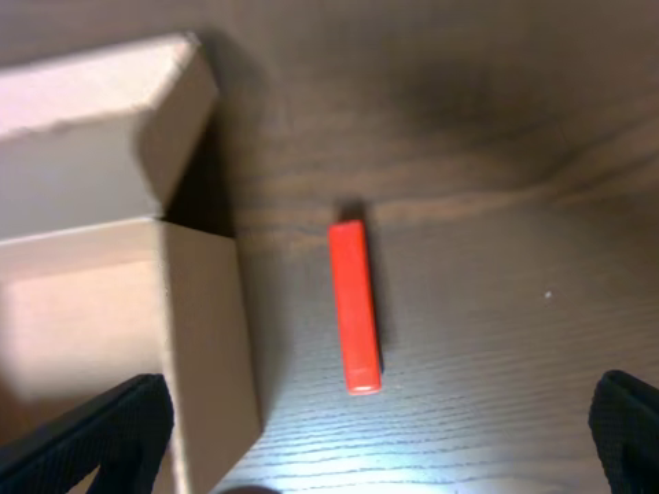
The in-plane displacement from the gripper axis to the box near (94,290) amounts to 7.9 inches left and 3.4 inches down.
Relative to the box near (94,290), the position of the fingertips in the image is lower.
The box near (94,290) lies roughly 11.5 inches from the fingertips.
